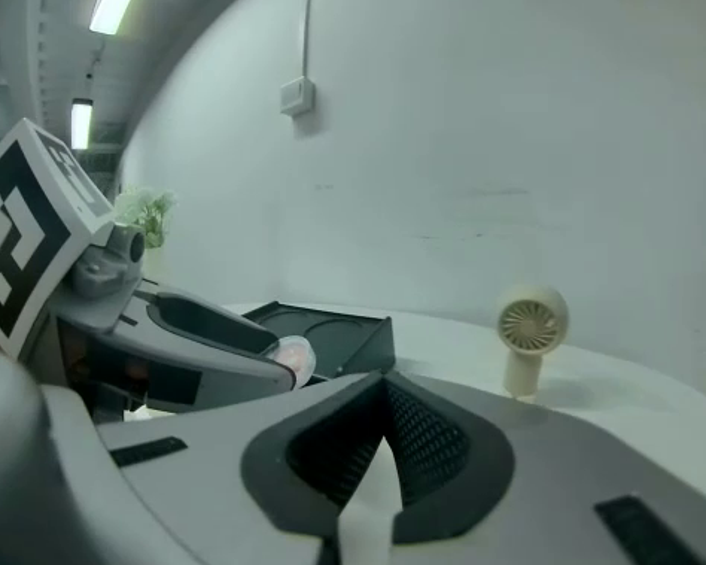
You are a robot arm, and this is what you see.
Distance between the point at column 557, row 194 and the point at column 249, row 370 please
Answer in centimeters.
52.6 centimeters

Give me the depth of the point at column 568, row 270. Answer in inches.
12.9 inches

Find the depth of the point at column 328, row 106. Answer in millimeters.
505 millimeters

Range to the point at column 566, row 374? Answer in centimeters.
22.5 centimeters

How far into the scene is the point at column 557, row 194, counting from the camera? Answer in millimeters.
306 millimeters

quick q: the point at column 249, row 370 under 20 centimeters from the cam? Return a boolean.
true

